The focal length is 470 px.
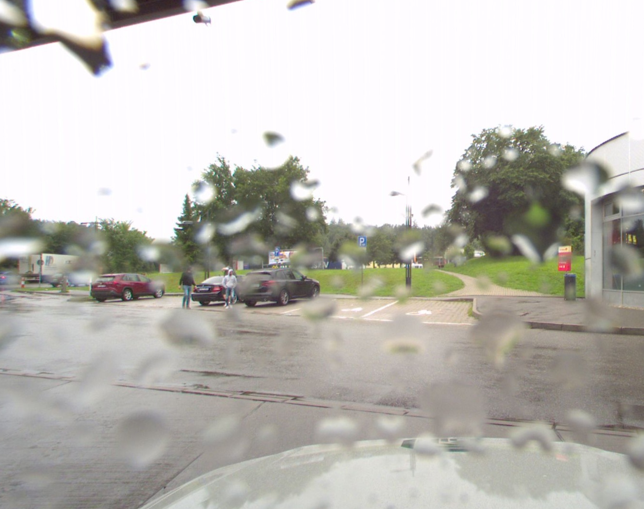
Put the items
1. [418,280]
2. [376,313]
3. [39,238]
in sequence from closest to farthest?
1. [376,313]
2. [418,280]
3. [39,238]

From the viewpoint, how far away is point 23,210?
86.5 meters

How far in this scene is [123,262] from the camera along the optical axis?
80.5 meters

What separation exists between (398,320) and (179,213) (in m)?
42.1

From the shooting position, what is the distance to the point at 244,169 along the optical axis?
53.3 m

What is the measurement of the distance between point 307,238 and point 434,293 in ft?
129

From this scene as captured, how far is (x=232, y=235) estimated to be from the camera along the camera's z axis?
5775 centimetres

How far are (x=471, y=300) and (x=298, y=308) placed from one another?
23.4 ft

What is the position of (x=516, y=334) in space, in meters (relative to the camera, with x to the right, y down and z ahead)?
(4.16, 1.70, 9.33)

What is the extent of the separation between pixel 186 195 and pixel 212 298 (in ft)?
103

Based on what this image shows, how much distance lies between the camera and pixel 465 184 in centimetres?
4204

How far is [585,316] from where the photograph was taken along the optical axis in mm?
10587

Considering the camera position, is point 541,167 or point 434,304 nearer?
point 434,304

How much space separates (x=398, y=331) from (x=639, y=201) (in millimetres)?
10455

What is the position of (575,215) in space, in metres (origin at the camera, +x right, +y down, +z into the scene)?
(22.36, -3.45, 37.60)

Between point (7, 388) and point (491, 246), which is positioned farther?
point (491, 246)

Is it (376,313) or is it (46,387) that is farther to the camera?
(376,313)

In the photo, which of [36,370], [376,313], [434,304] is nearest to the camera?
[36,370]

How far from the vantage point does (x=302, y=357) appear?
8.17m

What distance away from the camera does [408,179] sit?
23212 millimetres

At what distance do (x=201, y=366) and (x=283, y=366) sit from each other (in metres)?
1.35

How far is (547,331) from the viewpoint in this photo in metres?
9.49

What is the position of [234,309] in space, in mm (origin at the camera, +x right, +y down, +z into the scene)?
(-3412, 2272, 20660)
